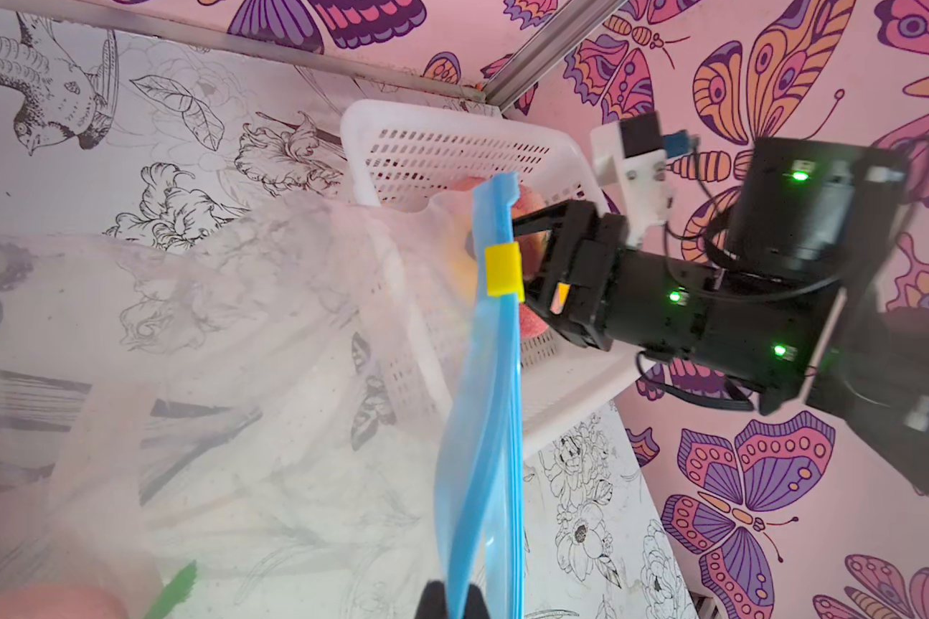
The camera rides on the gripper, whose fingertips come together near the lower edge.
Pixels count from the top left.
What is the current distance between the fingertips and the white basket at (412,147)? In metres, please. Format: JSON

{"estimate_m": 0.368}

